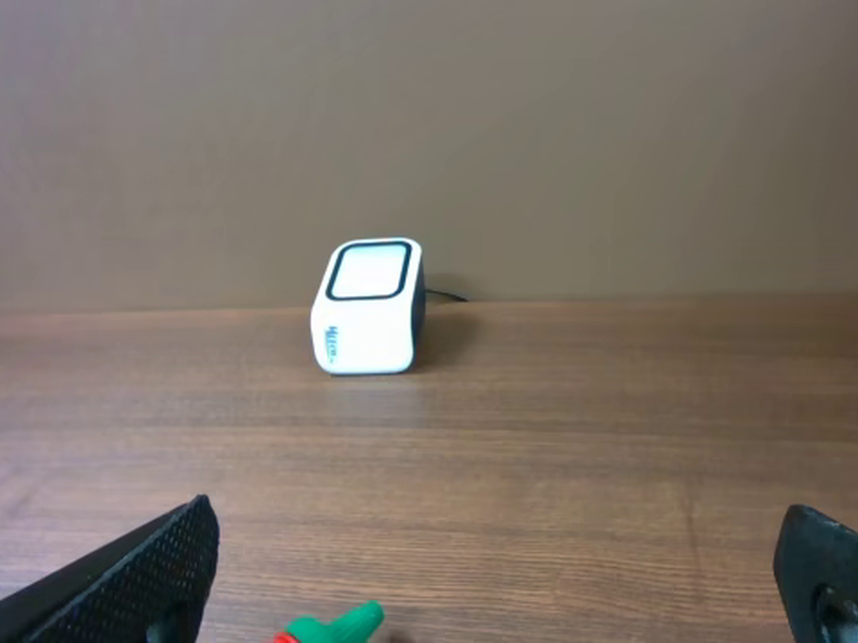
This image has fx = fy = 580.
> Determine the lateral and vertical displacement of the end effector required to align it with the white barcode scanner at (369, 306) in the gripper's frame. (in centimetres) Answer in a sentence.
To center the white barcode scanner at (369, 306) on the tool axis, the gripper moves 11.3 centimetres to the left and 12.6 centimetres down.
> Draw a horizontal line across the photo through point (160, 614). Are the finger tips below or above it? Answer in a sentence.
The finger tips appear above point (160, 614) in the photo.
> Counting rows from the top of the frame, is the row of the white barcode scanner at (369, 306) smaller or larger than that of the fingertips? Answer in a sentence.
The row number is smaller for the white barcode scanner at (369, 306).
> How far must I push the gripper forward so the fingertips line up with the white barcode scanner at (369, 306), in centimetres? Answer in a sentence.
Along the gripper's pointing direction, the white barcode scanner at (369, 306) lies ahead of the fingertips by 38.6 centimetres.
